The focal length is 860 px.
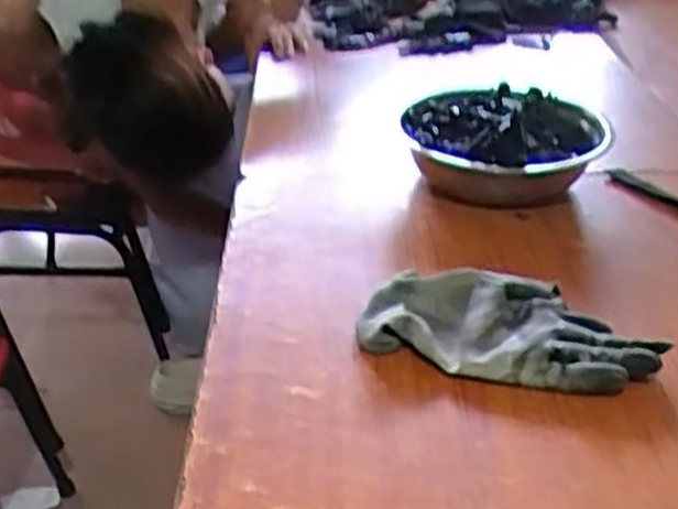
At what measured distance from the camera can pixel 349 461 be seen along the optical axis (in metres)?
0.520

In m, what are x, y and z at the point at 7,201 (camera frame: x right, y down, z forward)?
(-0.573, -0.092, 1.465)

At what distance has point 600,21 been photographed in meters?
1.395

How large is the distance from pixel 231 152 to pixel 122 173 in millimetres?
199

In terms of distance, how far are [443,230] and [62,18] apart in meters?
0.731

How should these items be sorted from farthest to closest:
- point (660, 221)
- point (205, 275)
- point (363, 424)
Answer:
point (205, 275), point (660, 221), point (363, 424)

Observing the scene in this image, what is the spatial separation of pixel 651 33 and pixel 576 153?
0.648 metres

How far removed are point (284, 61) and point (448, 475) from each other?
899 millimetres

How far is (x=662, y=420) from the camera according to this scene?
56.3 cm

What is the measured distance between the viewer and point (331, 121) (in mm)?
1165

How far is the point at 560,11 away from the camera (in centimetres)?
153.3

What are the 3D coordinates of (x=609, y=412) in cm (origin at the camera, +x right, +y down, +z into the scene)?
(17.6, 10.3, 56.6)

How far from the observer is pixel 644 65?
4.170 ft

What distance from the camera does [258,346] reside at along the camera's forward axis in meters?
0.617

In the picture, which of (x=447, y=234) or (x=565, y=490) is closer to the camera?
(x=565, y=490)

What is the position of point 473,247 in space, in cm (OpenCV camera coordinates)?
(12.0, -0.6, 76.9)

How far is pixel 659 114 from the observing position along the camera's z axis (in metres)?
1.056

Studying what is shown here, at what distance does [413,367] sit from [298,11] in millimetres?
955

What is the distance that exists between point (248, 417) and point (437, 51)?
35.91 inches

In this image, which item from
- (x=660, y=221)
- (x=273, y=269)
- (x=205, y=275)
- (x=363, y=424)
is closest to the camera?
(x=363, y=424)

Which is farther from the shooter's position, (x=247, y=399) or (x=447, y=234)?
(x=447, y=234)

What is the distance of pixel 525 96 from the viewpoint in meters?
0.881

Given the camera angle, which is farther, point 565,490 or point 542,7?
point 542,7
